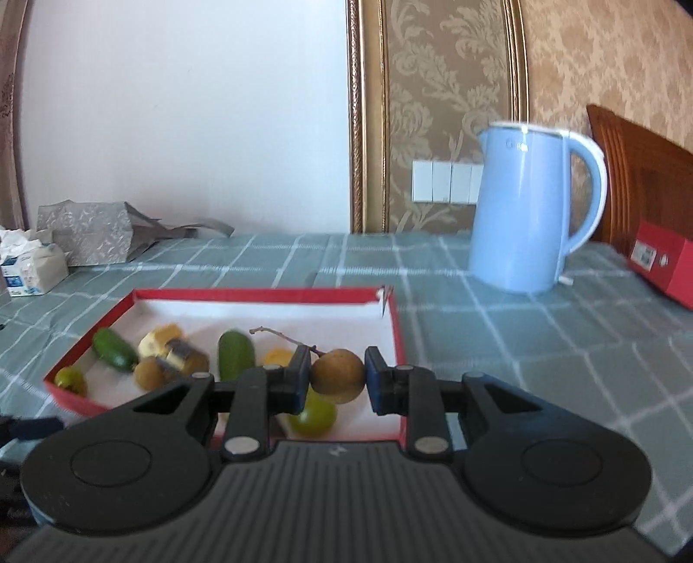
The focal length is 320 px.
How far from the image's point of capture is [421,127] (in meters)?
0.61

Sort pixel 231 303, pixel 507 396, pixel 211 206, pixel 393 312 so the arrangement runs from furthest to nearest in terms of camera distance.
pixel 211 206 → pixel 231 303 → pixel 393 312 → pixel 507 396

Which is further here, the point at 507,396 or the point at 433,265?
the point at 433,265

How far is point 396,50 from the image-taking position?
1.794 feet

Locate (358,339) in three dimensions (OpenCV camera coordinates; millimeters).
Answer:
(22, 64, 313)

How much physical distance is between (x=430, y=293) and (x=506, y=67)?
565mm

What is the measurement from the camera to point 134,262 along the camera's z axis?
515 millimetres

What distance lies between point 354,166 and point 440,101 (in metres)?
0.24

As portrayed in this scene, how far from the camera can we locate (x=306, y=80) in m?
0.66

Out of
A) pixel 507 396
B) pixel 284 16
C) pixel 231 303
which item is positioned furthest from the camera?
pixel 284 16

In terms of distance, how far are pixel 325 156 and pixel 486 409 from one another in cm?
73.6

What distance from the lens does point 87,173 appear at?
75.6 centimetres

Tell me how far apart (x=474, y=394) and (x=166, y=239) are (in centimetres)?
71.3

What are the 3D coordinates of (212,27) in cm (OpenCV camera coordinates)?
(-31.4, -62.7, 60.0)

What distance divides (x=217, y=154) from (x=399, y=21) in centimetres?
53.8

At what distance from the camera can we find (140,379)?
22.9 centimetres

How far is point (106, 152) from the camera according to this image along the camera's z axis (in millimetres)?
731

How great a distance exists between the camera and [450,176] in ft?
2.12

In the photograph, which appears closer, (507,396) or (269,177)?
(507,396)

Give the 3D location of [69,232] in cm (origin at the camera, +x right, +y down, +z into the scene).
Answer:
(-54.3, -8.4, 49.0)

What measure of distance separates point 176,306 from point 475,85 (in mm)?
698

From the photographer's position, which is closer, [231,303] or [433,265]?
[231,303]

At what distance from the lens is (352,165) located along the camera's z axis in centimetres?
64.2
